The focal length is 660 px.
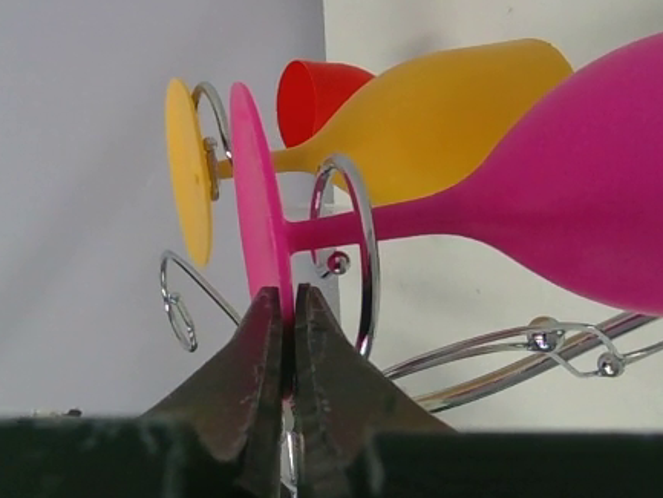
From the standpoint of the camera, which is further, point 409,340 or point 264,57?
point 264,57

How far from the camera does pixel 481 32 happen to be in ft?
1.981

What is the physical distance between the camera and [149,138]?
0.803 metres

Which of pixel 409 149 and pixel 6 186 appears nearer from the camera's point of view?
pixel 409 149

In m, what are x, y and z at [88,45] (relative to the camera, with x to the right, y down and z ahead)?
(-0.291, -0.243, 0.762)

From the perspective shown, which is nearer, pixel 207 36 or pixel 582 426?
pixel 582 426

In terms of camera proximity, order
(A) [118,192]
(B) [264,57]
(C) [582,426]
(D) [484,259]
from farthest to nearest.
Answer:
1. (B) [264,57]
2. (A) [118,192]
3. (D) [484,259]
4. (C) [582,426]

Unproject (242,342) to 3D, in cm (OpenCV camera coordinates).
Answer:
(-1.4, 1.5, 10.5)

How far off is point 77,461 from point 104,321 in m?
0.819

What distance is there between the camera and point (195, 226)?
0.268 m

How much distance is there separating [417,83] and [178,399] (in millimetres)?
225

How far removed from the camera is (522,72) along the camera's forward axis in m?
0.288

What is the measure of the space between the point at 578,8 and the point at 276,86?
0.453 meters

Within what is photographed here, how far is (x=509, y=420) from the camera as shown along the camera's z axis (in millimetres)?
630

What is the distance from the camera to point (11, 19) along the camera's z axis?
0.721 metres

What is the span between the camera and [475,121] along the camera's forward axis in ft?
0.913

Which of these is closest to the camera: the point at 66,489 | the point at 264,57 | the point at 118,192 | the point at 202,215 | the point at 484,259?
the point at 66,489

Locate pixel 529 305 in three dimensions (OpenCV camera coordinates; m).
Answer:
(0.171, 0.048, 0.588)

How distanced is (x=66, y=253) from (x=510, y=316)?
0.508 metres

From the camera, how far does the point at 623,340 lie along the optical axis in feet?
1.651

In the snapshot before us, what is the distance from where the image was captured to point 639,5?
0.457 metres

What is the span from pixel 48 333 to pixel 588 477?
0.825 meters

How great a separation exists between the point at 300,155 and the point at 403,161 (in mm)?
43
